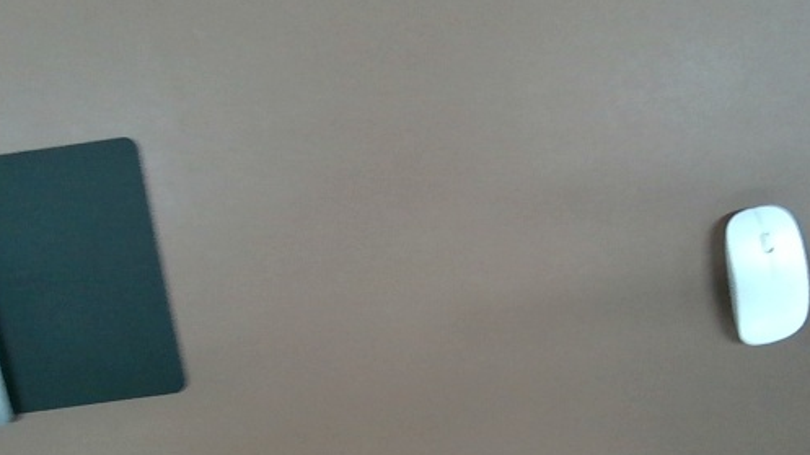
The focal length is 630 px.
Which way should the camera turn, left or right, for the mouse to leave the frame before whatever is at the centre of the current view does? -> left
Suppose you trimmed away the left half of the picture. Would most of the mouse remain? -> yes
